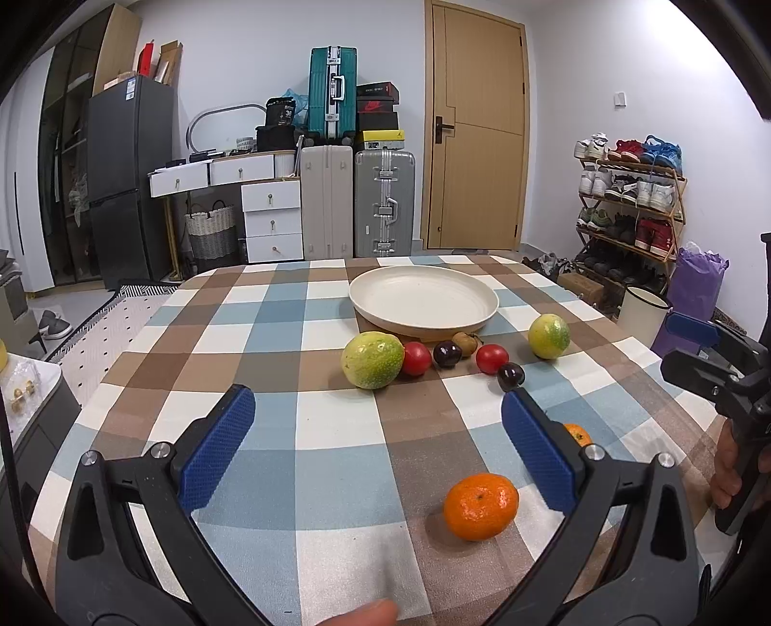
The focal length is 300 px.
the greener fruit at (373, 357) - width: 1.9 in.
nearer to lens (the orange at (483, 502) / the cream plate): The orange.
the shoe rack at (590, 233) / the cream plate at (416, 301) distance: 61.7 in.
